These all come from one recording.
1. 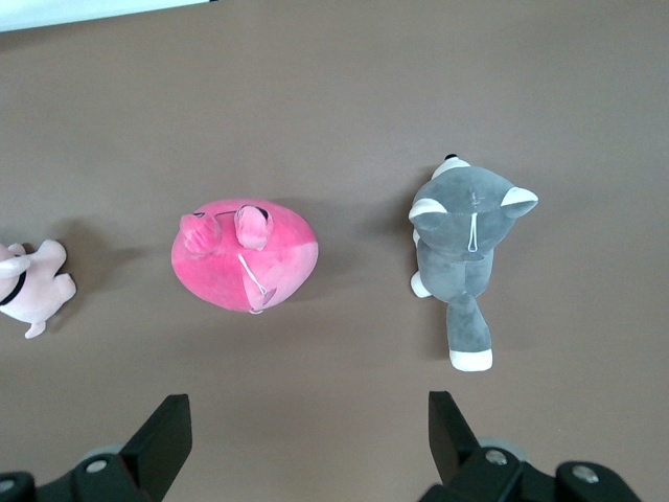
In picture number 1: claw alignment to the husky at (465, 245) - 16.1 centimeters to the right, 3.2 centimeters up
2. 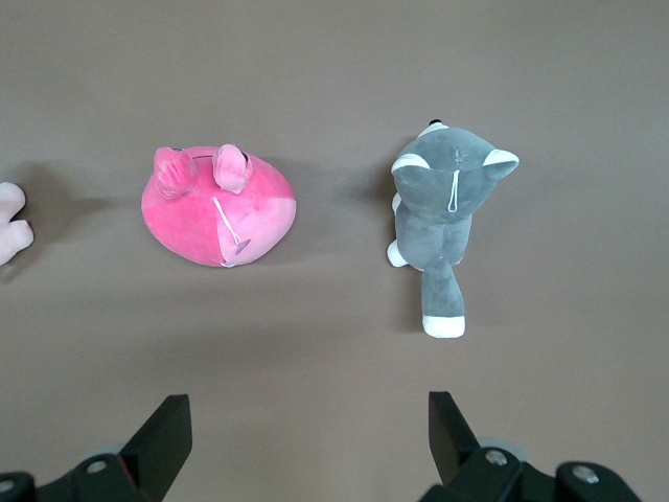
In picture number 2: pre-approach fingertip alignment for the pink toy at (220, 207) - 11.6 centimeters to the left, 7.6 centimeters up
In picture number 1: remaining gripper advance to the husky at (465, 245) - 30.2 centimeters
